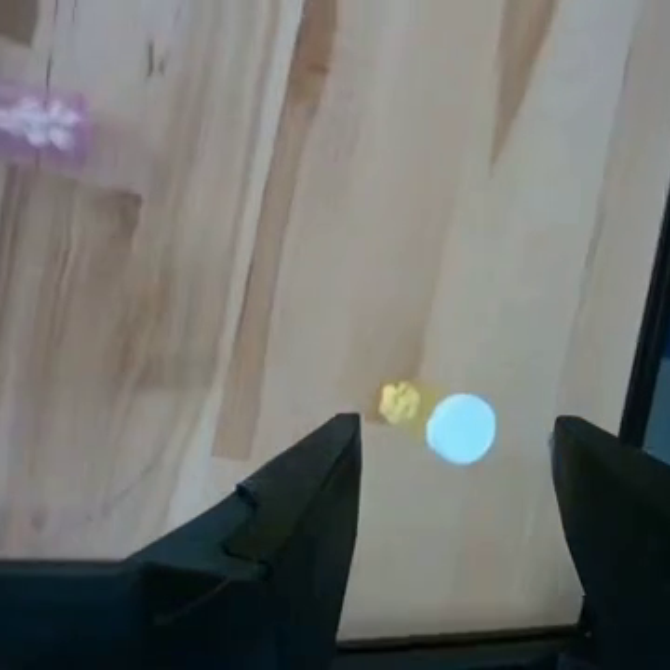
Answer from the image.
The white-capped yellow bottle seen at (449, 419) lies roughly 12.7 centimeters from the fingertips.
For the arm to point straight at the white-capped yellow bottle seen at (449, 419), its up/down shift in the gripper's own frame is 5.4 centimeters down.
